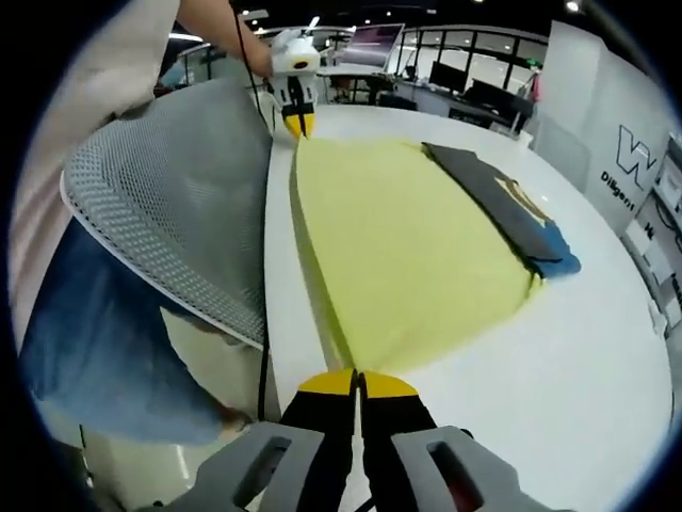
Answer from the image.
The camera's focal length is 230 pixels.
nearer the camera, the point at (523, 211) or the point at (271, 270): the point at (271, 270)
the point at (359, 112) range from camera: 55.4 centimeters
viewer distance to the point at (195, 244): 11.9 centimeters
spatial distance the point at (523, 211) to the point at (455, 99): 227.6 centimeters
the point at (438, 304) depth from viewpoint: 17.1 centimeters
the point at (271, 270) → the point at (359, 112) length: 59.4 centimeters
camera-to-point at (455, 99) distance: 168.4 centimeters
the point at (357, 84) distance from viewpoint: 335.7 centimeters
